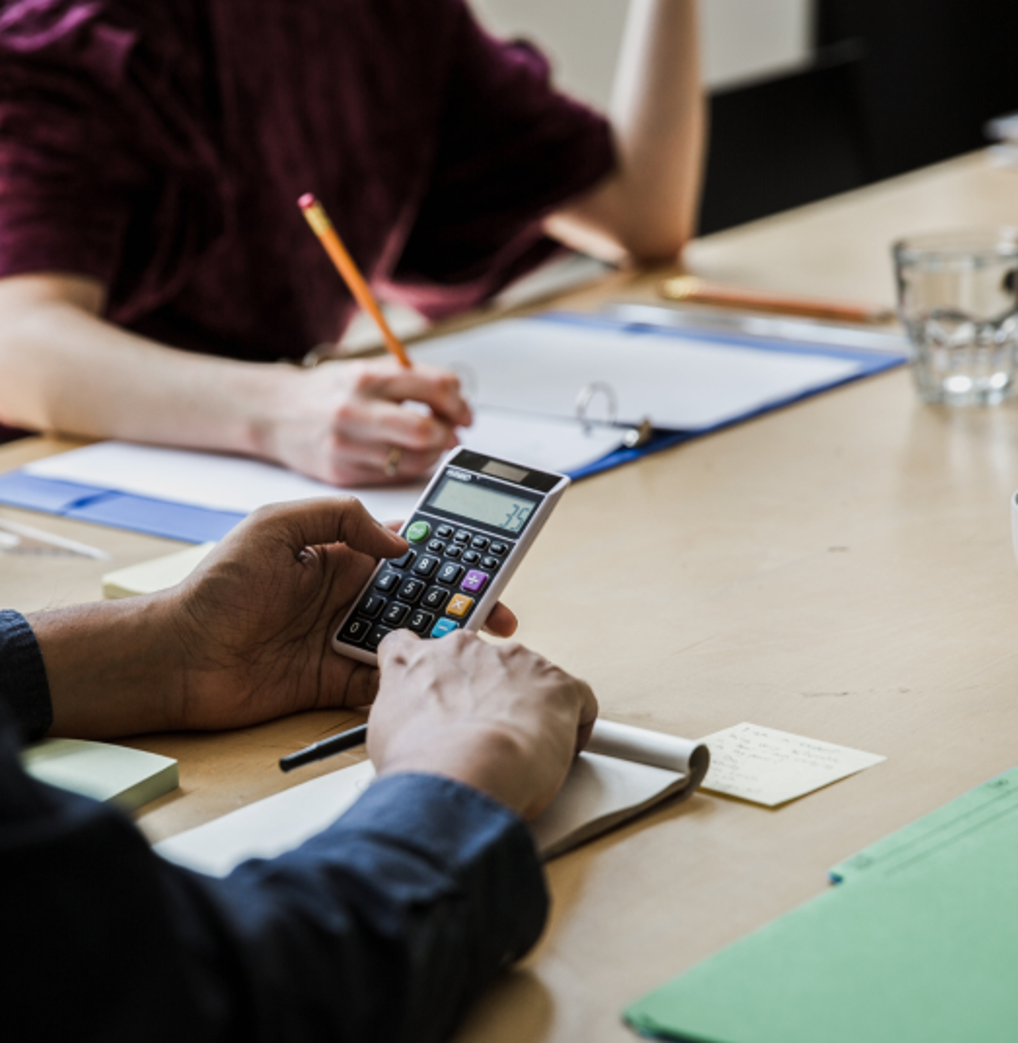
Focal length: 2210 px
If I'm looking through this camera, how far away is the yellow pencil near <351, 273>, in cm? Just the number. 133.4
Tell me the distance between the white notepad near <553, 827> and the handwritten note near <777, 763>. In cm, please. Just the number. 10.6
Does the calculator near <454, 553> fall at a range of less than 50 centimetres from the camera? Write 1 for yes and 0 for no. 0
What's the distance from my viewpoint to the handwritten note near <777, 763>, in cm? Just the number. 93.2
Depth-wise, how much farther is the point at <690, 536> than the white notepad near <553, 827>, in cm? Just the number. 28.7
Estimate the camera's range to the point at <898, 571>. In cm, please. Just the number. 110.4
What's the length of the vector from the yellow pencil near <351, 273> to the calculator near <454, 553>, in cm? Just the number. 35.3
